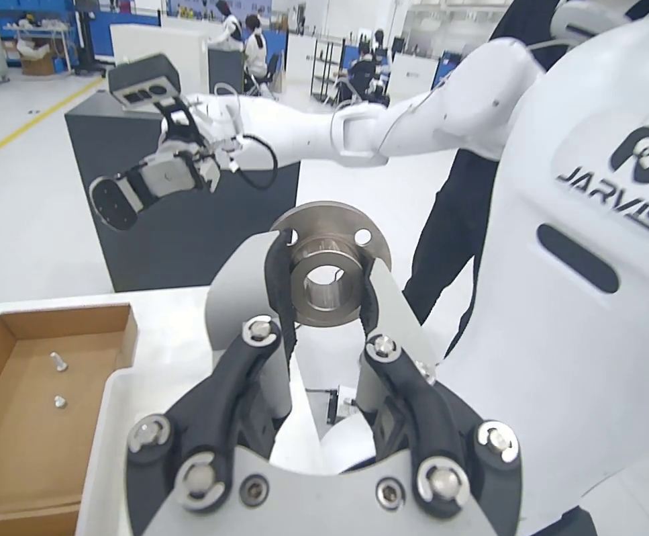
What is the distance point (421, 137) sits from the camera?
492 mm

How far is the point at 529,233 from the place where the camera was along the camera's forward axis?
10.29 inches

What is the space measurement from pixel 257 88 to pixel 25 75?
4.04 metres

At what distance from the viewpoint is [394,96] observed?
651.6 centimetres

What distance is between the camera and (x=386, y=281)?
11.8 cm

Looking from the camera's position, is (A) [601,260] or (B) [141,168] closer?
(A) [601,260]

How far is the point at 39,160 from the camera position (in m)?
2.61

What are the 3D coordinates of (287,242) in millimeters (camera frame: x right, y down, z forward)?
(-15, -10, 133)

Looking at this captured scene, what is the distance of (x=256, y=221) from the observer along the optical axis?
4.229 ft

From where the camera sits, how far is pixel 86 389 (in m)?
0.50

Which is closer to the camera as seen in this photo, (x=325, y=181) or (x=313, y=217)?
(x=313, y=217)

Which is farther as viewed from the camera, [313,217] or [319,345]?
[319,345]

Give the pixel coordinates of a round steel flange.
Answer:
[323, 274]

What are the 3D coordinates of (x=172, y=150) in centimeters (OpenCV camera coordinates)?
(-18.5, -14.2, 38.2)

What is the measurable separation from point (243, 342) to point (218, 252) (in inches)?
51.76

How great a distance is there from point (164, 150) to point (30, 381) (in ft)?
1.45

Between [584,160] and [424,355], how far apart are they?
0.673 feet

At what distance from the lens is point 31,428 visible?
43.6cm
